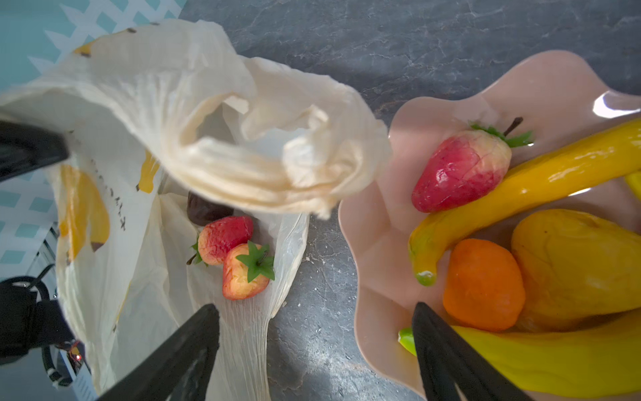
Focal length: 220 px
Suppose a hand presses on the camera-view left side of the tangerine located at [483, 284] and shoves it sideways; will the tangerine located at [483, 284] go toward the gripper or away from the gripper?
away from the gripper
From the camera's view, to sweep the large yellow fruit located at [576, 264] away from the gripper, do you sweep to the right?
yes
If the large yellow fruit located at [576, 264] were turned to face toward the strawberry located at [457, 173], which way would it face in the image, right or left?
left
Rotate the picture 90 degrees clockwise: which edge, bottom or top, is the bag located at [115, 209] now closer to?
top
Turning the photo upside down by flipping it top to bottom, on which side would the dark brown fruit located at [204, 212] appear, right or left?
left
